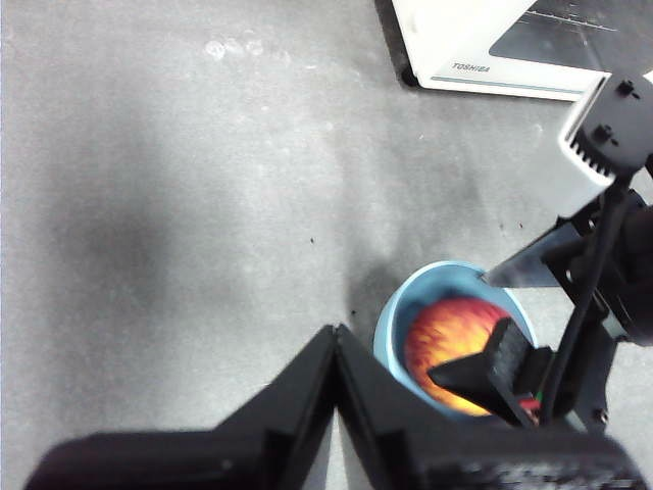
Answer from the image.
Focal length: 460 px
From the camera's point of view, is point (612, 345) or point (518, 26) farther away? Looks like point (518, 26).
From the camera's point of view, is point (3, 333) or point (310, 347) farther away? Looks like point (3, 333).
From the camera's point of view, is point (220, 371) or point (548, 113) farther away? Looks like point (548, 113).
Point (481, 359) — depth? Close to 22.8 centimetres.
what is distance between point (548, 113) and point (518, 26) 18.1 centimetres or so.
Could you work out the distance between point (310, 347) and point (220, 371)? 19.2 centimetres or so.
